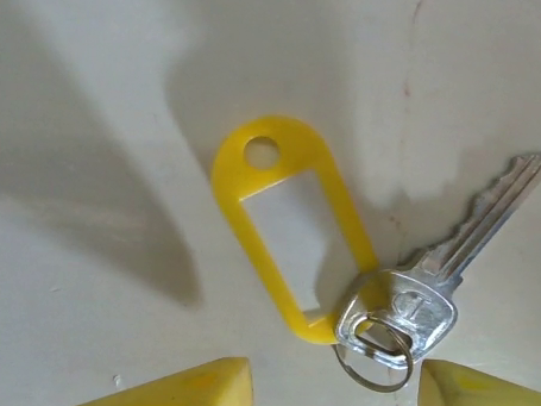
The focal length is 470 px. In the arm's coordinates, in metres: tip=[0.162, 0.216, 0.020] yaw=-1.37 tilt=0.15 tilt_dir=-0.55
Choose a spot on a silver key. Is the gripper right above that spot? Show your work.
Silver key: at (407, 298)
Going straight down, the gripper lands at: (334, 354)
Offset right in the image ≈ 0.014 m
Offset up in the image ≈ 0.015 m
Image right, in the arm's axes = (cos(yaw), sin(yaw)) = (cos(-1.37), sin(-1.37)) = (0.199, -0.980)
Image up, in the arm's axes = (-sin(yaw), cos(yaw)) = (0.980, 0.199)
Move = offset right · image right + offset up · image up = 0.014 · (0.199, -0.980) + 0.015 · (0.980, 0.199) = (0.017, -0.011) m
Target = tip + move = (0.162, 0.216) + (0.017, -0.011) = (0.179, 0.205) m
Distance to move = √(0.017² + (-0.011)²) = 0.02025 m
Lined up (within 0.02 m)? 0.02025 ≥ 0.02, so no
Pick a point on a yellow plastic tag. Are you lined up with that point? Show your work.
Yellow plastic tag: at (303, 151)
Going straight down, the gripper lands at: (334, 354)
Offset right in the image ≈ -0.006 m
Offset up in the image ≈ 0.045 m
Image right, in the arm's axes = (cos(yaw), sin(yaw)) = (cos(-1.37), sin(-1.37)) = (0.199, -0.980)
Image up, in the arm's axes = (-sin(yaw), cos(yaw)) = (0.980, 0.199)
Move = offset right · image right + offset up · image up = -0.006 · (0.199, -0.980) + 0.045 · (0.980, 0.199) = (0.043, 0.015) m
Target = tip + move = (0.162, 0.216) + (0.043, 0.015) = (0.205, 0.231) m
Distance to move = √(0.043² + 0.015²) = 0.046 m
Lined up (within 0.02 m)? 0.046 ≥ 0.02, so no
